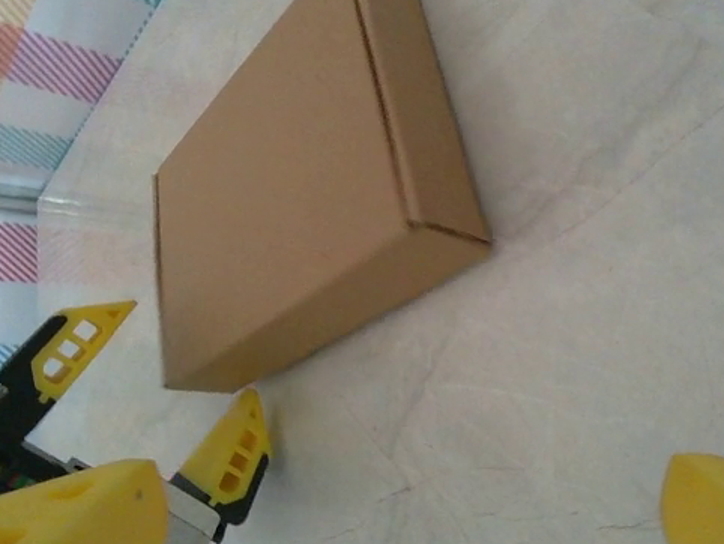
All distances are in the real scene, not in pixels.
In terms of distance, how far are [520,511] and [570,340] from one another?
66 millimetres

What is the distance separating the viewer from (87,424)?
1.938ft

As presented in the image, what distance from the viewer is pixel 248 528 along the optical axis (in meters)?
0.352

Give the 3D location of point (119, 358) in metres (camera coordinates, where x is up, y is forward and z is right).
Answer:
(-0.077, 0.538, -0.214)

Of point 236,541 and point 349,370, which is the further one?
point 236,541

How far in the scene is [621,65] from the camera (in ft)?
0.628

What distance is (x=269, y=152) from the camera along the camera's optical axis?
271 mm

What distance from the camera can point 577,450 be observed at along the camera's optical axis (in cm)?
19.5

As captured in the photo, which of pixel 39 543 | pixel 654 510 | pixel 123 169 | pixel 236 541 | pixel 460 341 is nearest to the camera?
pixel 39 543

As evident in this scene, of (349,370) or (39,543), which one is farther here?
(349,370)

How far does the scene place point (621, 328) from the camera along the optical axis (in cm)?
18.6

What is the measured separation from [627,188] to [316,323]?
0.141 meters

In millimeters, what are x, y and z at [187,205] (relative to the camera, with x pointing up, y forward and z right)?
(37, 334, -96)

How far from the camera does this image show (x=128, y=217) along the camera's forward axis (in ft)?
1.793

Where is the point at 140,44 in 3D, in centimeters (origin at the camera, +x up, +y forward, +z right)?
(21.0, 55.4, -20.4)

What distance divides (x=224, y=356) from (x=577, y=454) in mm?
169

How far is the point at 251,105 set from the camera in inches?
11.37

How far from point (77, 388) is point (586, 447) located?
1.870 ft

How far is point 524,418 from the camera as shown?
0.212m

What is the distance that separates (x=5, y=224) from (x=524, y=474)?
860mm

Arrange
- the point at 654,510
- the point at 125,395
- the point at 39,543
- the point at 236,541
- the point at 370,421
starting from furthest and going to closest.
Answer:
the point at 125,395
the point at 236,541
the point at 370,421
the point at 654,510
the point at 39,543

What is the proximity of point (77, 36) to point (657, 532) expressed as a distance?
0.637m
